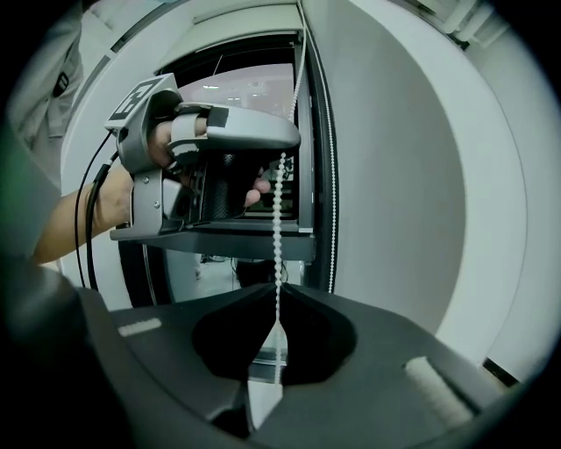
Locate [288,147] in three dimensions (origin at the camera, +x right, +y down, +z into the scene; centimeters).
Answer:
(0.7, -6.1, 10.1)

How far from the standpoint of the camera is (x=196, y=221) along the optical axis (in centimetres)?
12.4

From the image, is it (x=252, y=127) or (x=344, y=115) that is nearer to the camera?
(x=252, y=127)

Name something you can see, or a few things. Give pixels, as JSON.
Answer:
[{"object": "bead chain", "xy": [277, 229]}]

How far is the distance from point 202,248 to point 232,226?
11.8cm

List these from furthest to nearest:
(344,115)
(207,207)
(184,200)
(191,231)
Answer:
(191,231) → (344,115) → (207,207) → (184,200)

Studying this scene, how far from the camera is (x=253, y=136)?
0.085 m

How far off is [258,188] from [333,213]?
0.189 m

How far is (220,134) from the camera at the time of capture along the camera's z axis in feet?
0.250

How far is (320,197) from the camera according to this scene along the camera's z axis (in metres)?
0.288

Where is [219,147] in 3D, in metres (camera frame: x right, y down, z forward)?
(-0.046, -0.055, 0.087)

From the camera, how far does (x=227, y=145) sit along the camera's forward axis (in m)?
0.085

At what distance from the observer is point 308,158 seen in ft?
0.991

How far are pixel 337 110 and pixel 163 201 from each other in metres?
0.346

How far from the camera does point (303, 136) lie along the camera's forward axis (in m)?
0.300

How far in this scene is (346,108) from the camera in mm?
186

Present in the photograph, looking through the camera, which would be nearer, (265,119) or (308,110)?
(265,119)

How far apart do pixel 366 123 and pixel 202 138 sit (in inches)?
7.82
